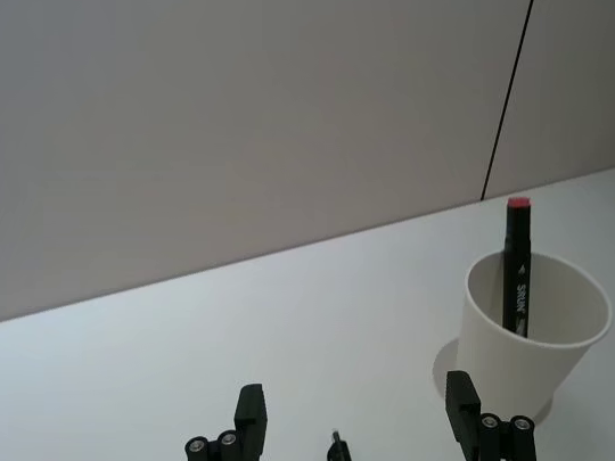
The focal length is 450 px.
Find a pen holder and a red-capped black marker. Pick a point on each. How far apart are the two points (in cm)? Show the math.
Pen holder: at (518, 371), depth: about 26.1 cm
Red-capped black marker: at (518, 248), depth: about 28.3 cm
Offset across the image: about 7.2 cm
Depth offset = 28.3 - 26.1 = 2.2 cm
Distance = sqrt(offset across the image^2 + depth offset^2) = sqrt(7.2^2 + 2.2^2) = 7.5 cm
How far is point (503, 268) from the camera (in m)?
0.293
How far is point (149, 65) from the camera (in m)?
0.322
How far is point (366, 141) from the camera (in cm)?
44.1
